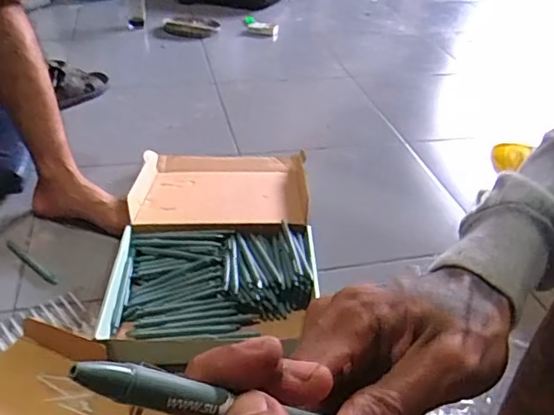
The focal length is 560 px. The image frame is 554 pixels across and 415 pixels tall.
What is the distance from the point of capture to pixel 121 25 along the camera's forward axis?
1.793 metres

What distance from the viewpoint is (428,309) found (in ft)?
0.767

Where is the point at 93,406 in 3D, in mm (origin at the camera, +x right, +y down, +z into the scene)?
(-228, 248, 707)

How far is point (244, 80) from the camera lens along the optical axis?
158.5cm

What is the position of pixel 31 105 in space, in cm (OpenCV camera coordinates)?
(-40.8, -17.0, 95.0)

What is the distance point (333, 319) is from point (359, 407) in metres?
0.036

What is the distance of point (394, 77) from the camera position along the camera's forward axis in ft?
5.287

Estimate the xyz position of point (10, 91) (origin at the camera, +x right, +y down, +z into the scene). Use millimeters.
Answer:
(-434, -190, 933)

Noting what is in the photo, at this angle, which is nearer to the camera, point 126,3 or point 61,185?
point 61,185

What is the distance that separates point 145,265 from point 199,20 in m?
1.190

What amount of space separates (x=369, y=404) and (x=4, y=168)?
0.997 m

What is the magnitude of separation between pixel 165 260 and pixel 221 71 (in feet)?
2.735

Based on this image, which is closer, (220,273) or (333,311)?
(333,311)

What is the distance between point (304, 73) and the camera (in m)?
1.617

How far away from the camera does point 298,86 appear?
159.5cm

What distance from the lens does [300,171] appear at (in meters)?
1.136

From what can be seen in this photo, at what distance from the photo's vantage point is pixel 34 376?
2.412 feet

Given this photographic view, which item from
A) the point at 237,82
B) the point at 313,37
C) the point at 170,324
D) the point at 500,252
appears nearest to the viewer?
the point at 500,252

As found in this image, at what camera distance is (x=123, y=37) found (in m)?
1.770

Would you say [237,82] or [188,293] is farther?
[237,82]

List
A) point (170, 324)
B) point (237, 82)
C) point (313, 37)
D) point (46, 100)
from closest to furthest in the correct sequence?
1. point (170, 324)
2. point (46, 100)
3. point (237, 82)
4. point (313, 37)

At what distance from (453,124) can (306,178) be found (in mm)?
732

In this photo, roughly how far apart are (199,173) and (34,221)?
31.4 centimetres
